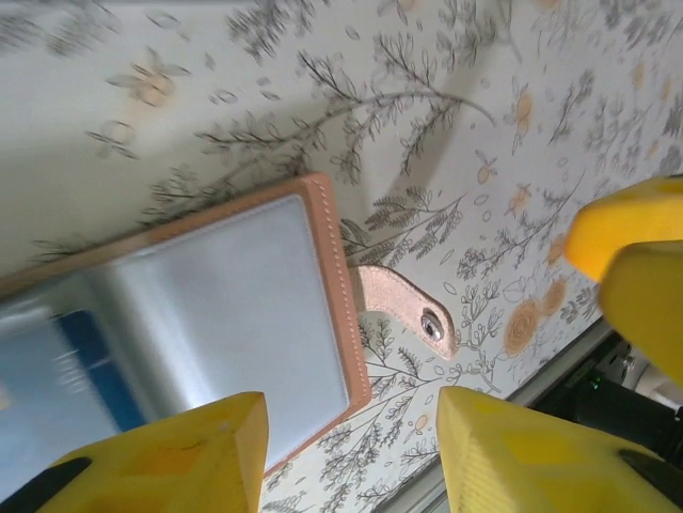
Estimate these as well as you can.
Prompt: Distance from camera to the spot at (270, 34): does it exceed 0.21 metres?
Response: nope

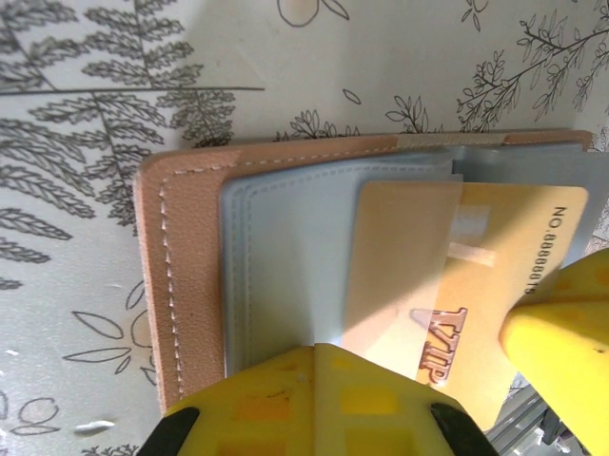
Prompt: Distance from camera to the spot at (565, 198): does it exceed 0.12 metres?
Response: nope

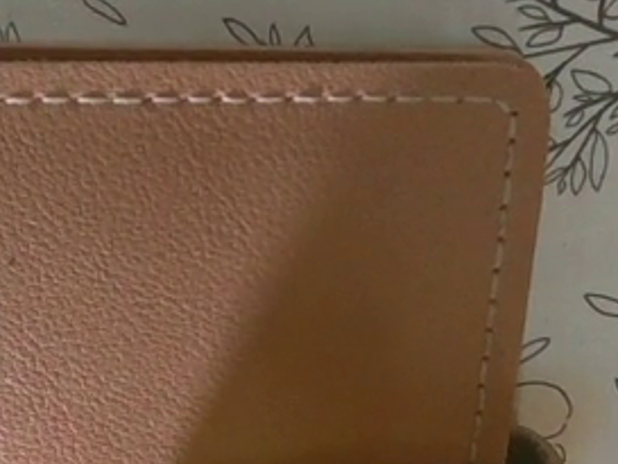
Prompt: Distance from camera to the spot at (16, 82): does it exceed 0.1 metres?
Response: nope

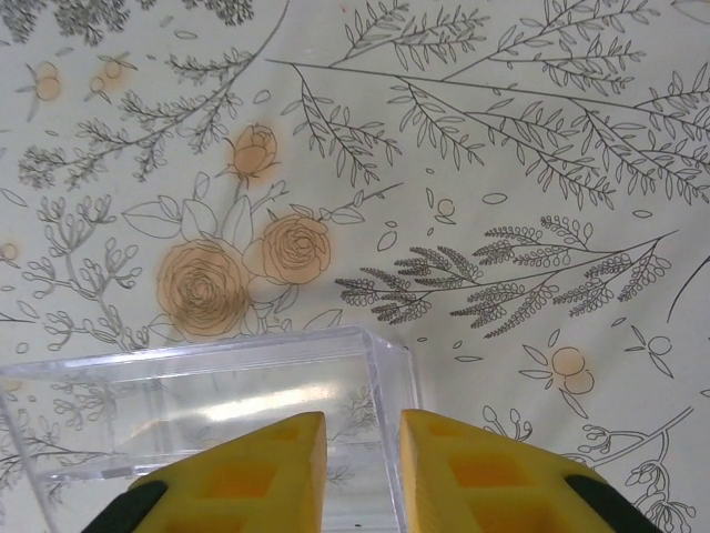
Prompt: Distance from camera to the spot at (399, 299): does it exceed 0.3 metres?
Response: nope

